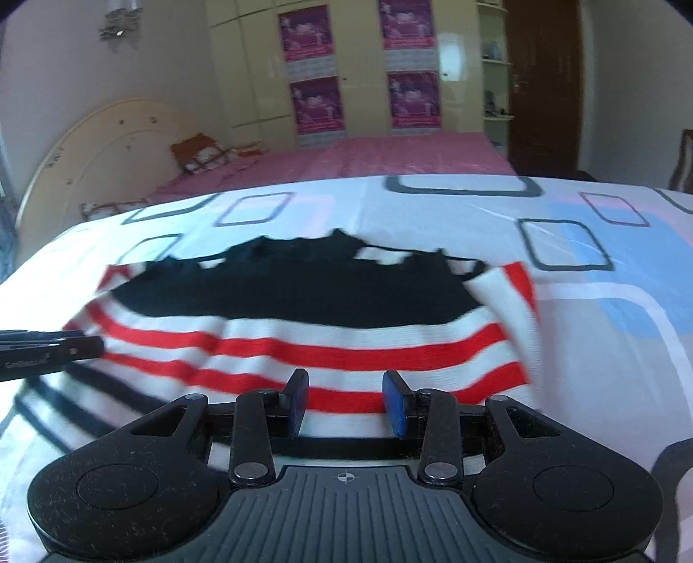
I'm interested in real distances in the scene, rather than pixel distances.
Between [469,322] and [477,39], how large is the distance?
243.9 centimetres

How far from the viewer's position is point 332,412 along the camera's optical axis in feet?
0.564

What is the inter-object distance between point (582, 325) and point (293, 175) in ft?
4.728

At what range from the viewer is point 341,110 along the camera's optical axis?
6.799 ft

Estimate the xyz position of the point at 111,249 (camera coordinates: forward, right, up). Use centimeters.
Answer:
(44.1, -40.5, 8.6)

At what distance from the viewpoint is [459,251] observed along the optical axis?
0.296m

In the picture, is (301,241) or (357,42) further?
(357,42)

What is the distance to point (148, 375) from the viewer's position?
184mm

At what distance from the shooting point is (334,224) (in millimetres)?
370

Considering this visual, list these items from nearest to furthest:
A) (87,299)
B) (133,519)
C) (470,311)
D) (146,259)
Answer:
(133,519) → (470,311) → (87,299) → (146,259)

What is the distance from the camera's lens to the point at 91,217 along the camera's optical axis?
3.337 feet

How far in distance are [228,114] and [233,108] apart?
0.064m

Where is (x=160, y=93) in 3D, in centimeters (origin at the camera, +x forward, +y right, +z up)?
(140.6, -113.1, 124.3)

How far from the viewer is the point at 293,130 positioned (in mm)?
2197

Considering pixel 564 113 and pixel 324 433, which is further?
pixel 564 113

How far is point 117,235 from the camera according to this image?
49.0 centimetres

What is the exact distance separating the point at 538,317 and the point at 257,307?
218 millimetres

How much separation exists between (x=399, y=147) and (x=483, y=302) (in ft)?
4.832

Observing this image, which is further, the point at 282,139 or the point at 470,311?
the point at 282,139

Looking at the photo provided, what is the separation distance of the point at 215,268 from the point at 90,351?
162mm

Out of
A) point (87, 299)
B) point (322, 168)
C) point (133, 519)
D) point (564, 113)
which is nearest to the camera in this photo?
point (133, 519)

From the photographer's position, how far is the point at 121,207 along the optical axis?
111.0cm

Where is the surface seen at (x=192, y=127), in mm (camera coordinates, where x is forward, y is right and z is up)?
(1726, -1025, 1137)
